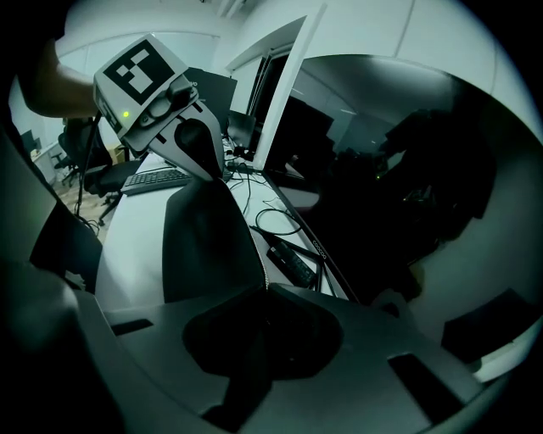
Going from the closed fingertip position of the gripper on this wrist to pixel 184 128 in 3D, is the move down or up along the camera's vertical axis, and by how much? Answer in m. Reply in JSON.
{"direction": "up", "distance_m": 0.173}

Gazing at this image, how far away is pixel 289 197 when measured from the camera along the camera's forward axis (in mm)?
313

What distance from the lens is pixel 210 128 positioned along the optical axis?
0.14 m

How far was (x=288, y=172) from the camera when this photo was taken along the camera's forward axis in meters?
0.30

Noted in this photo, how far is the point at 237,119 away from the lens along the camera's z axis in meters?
0.80

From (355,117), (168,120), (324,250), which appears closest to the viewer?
(168,120)

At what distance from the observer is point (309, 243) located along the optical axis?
0.40 m

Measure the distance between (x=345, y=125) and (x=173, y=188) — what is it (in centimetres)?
51.7

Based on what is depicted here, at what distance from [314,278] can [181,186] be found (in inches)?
20.46

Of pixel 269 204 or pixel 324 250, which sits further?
pixel 269 204

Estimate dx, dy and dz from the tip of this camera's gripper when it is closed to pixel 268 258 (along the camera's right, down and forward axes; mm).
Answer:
(1, 47, 216)

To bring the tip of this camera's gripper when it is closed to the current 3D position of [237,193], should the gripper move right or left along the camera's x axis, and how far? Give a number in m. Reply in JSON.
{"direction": "left", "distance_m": 0.117}

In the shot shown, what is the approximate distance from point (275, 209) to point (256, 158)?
43.5cm

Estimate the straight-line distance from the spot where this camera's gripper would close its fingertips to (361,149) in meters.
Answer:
0.22

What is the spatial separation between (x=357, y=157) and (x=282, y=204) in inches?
14.01

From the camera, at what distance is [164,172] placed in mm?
394

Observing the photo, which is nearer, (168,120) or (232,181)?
(168,120)

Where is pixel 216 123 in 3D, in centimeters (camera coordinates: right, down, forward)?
(-7.6, -13.6, 14.7)

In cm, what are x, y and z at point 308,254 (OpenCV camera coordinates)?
(10.5, 9.9, 34.2)

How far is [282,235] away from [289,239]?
1.07 inches

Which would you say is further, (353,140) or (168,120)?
(353,140)

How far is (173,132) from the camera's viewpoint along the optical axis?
111 mm

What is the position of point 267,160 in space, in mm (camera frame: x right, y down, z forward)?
(-10, -184, 378)

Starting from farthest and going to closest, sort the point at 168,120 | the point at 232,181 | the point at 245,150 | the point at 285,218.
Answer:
the point at 245,150 > the point at 232,181 > the point at 285,218 > the point at 168,120

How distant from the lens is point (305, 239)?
0.41 meters

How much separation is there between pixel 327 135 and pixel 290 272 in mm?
299

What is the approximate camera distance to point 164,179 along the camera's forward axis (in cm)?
36.6
